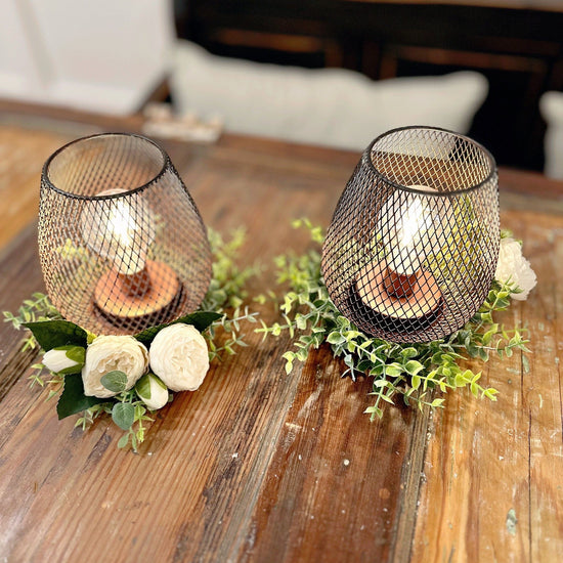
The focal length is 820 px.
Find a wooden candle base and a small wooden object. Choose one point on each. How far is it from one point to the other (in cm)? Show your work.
Wooden candle base: pixel (390, 304), depth ≈ 76.2 cm
Small wooden object: pixel (137, 292), depth ≈ 80.8 cm
Difference across the image ≈ 24.4 cm
Depth difference = 80.8 − 76.2 = 4.6 cm
Straight-line distance = √(difference across the image² + depth difference²) = √(24.4² + 4.6²) = 24.8 cm
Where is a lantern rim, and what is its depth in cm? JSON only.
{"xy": [422, 191], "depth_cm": 68.4}
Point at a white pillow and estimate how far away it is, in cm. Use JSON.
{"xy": [318, 99], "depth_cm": 135.6}
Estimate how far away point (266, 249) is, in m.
0.967
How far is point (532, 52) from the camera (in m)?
1.438
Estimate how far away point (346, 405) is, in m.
0.778
